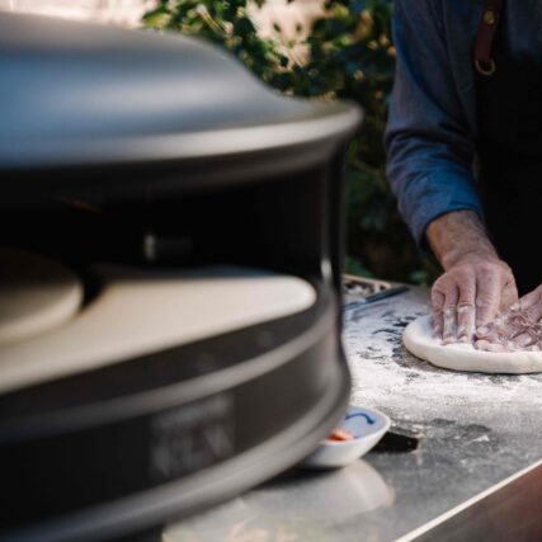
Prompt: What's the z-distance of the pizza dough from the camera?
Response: about 2.06 meters

